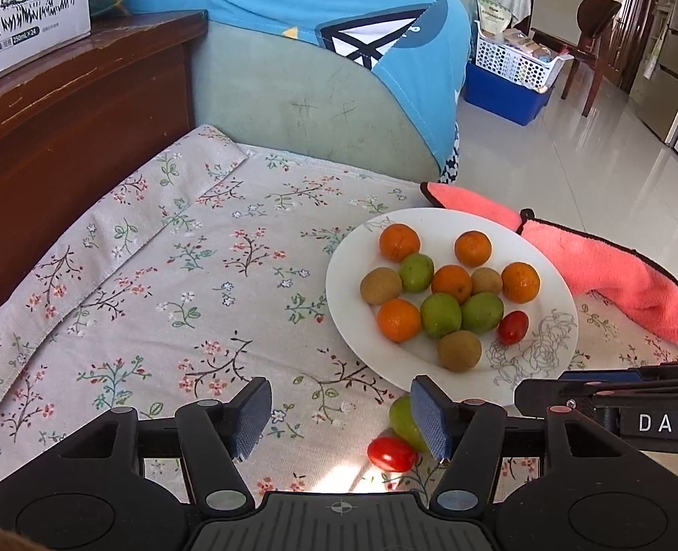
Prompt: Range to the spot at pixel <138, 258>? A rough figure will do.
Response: 32 cm

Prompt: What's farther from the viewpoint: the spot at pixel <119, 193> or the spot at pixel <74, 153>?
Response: the spot at pixel <119, 193>

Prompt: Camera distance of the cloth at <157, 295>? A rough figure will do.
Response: 29 cm

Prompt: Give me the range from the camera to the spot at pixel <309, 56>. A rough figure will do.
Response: 38 cm

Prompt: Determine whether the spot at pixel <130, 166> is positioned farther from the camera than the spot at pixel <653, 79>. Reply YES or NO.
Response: NO

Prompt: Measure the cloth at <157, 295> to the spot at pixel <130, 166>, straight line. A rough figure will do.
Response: 16 cm

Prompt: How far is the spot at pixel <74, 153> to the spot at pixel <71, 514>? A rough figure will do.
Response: 32 cm

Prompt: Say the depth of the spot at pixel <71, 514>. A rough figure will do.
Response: 5 cm

